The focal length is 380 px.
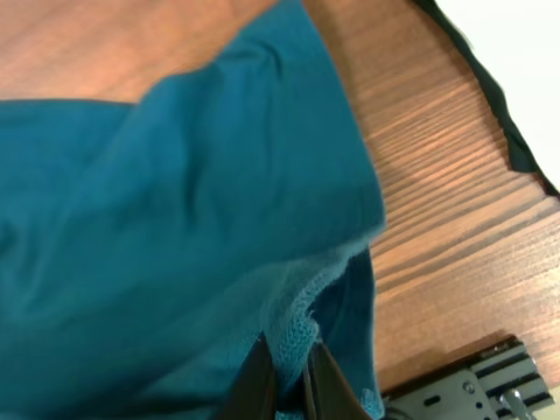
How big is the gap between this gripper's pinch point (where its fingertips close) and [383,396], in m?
0.318

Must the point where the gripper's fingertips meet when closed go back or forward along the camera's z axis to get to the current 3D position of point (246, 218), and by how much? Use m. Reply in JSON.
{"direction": "forward", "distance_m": 0.284}

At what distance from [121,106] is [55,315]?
235mm

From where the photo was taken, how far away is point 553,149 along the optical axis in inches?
12.43

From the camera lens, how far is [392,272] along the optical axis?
1.183 feet

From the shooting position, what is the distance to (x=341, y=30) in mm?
359

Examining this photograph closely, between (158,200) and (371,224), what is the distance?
0.214 metres

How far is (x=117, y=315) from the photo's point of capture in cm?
40.4

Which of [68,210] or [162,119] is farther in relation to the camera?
[68,210]

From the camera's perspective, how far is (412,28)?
0.347m

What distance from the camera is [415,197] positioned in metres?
0.353

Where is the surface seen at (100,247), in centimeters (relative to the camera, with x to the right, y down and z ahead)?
(-18.7, 4.0, 40.4)

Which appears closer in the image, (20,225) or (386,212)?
(386,212)

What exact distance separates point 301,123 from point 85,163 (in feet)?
0.765

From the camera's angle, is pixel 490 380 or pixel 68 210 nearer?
pixel 490 380

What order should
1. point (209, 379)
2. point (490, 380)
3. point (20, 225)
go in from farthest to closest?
point (20, 225) > point (209, 379) > point (490, 380)

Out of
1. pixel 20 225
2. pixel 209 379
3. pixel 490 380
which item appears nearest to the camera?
pixel 490 380

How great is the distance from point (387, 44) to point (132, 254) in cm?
32.9

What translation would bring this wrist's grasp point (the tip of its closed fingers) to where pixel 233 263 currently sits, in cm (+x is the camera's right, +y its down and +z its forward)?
(-4.9, 1.9, 28.7)

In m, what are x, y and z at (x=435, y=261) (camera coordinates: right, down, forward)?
(0.148, 0.049, 0.353)

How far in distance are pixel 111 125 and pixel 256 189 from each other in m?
0.169

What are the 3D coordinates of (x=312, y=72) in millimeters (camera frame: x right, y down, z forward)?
(31, -129, 355)

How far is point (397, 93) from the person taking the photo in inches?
13.87

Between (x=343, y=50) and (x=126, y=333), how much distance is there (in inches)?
14.22

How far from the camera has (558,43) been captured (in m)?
0.308

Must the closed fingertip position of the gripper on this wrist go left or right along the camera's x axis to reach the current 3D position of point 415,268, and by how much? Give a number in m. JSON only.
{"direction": "right", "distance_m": 0.126}

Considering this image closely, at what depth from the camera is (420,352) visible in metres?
0.359
